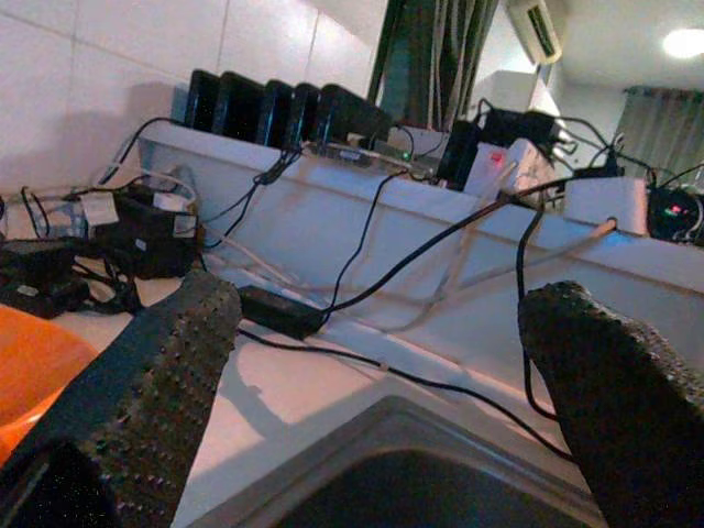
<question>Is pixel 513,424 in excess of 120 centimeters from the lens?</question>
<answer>No</answer>
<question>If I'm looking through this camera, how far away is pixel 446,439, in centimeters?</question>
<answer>About 44.1 centimeters.</answer>
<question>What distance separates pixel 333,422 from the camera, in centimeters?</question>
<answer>The camera is 42.4 centimeters from pixel 333,422.</answer>
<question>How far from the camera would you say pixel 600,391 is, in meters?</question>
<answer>Pixel 600,391 sits about 0.076 meters away.</answer>
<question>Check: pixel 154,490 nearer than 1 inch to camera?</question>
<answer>No</answer>
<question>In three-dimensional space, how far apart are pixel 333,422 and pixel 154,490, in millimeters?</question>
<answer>Estimated: 384 millimeters.</answer>
